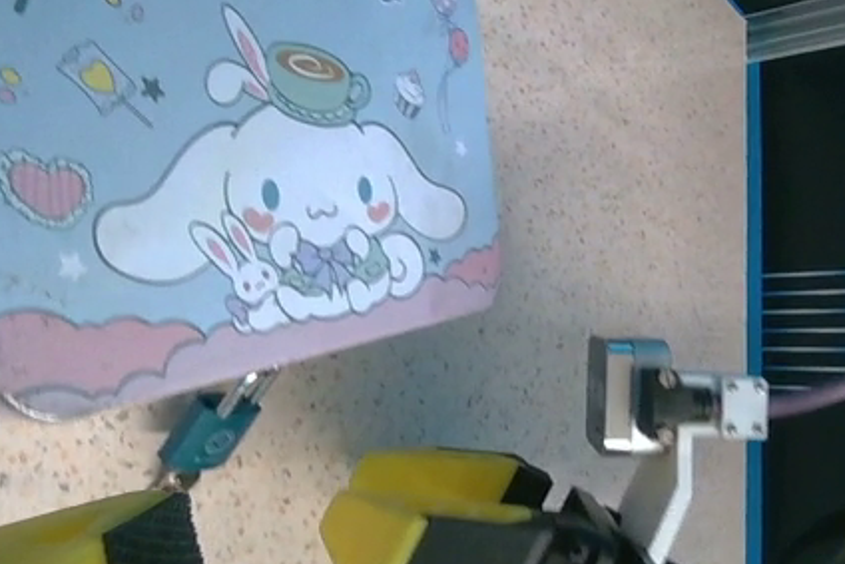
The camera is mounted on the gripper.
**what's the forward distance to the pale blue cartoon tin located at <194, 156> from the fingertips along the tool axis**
Still 11.3 cm.

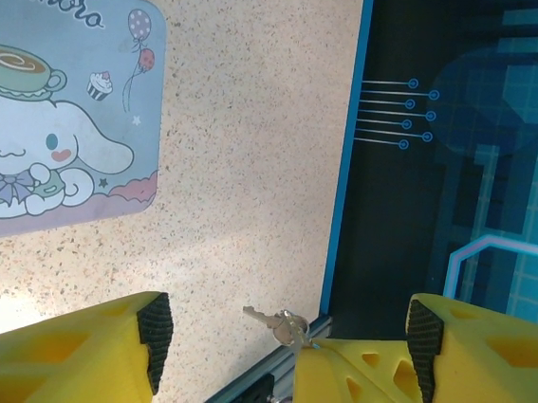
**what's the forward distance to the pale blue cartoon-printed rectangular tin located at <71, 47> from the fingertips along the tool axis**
Still 12.3 cm.

